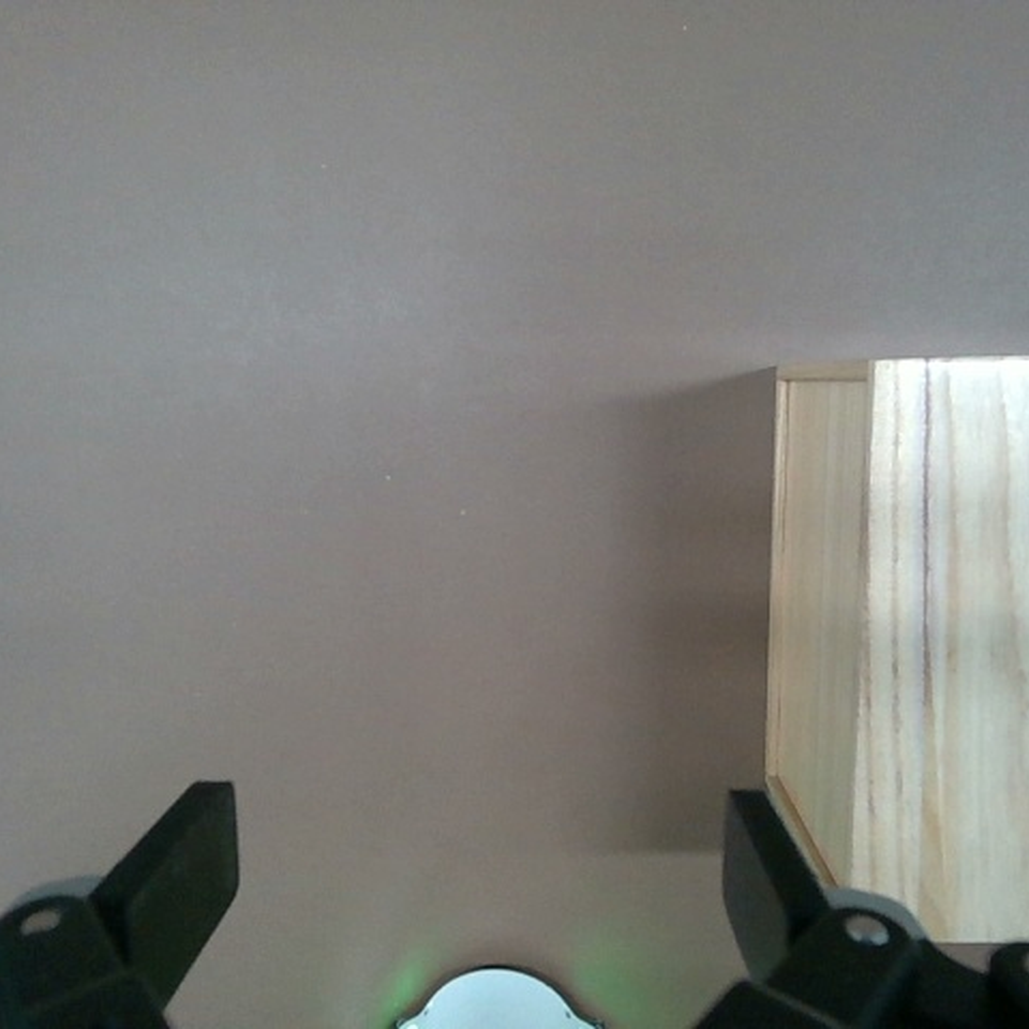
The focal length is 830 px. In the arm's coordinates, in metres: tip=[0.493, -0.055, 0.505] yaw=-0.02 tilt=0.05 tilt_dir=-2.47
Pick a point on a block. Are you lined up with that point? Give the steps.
Block: at (991, 719)
Spot straight below the gripper: (548, 523)
Error right in the image: about 0.255 m
Error up in the image: about -0.090 m
Image right, in the arm's axes = (cos(yaw), sin(yaw)) = (cos(-0.02), sin(-0.02)) = (1.000, -0.020)
Image up, in the arm's axes = (-sin(yaw), cos(yaw)) = (0.020, 1.000)
Move = error right * image right + error up * image up = 0.255 * (1.000, -0.020) + (-0.090) * (0.020, 1.000) = (0.253, -0.095) m
Target = tip + move = (0.493, -0.055) + (0.253, -0.095) = (0.746, -0.150) m
Length of the move = sqrt(0.253^2 + (-0.095)^2) = 0.270 m
Lined up (within 0.02 m)? 0.270 >= 0.02, so no
